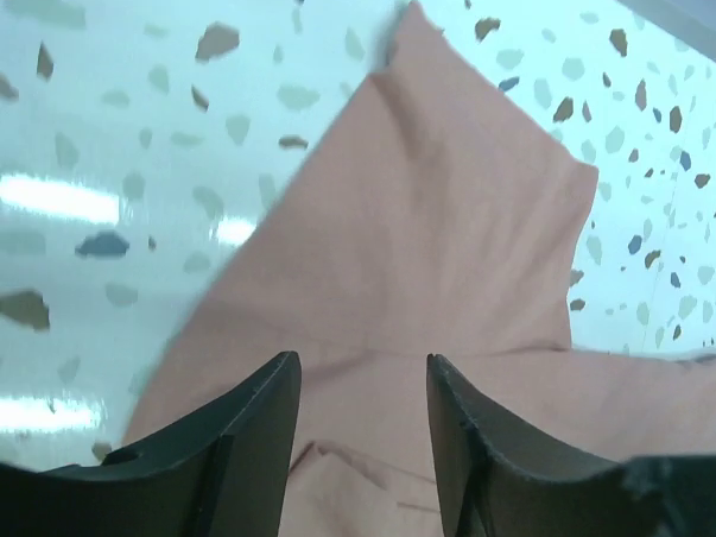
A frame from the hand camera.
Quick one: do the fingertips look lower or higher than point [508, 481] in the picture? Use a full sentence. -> In the picture, the fingertips appear higher than point [508, 481].
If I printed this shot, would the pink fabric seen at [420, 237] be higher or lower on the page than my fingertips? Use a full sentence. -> In the shot, the pink fabric seen at [420, 237] appears higher than the fingertips.
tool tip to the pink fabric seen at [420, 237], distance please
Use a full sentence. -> The gap between the jaw tips and the pink fabric seen at [420, 237] is about 12 cm.
